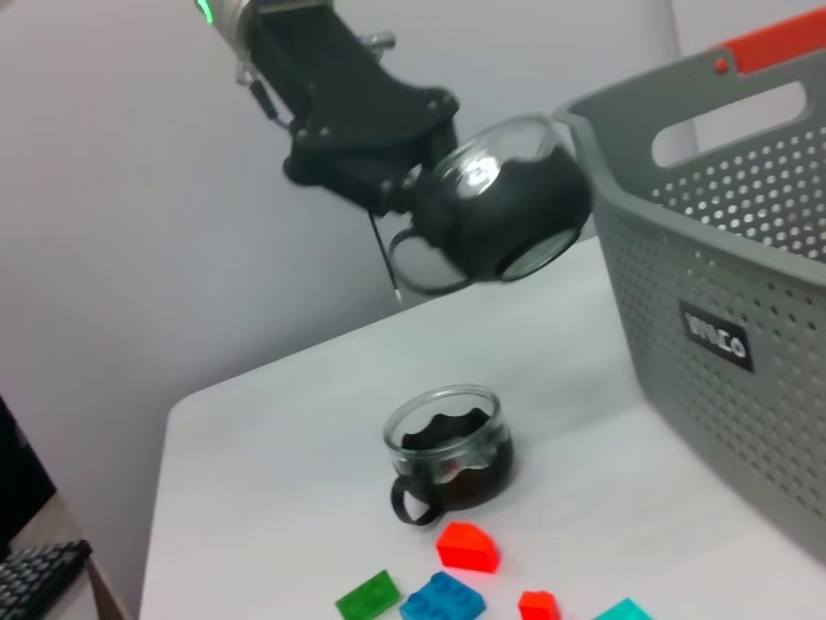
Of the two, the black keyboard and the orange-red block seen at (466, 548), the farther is the black keyboard.
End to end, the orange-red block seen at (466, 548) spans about 33mm.
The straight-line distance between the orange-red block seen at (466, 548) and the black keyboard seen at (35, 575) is 730mm.
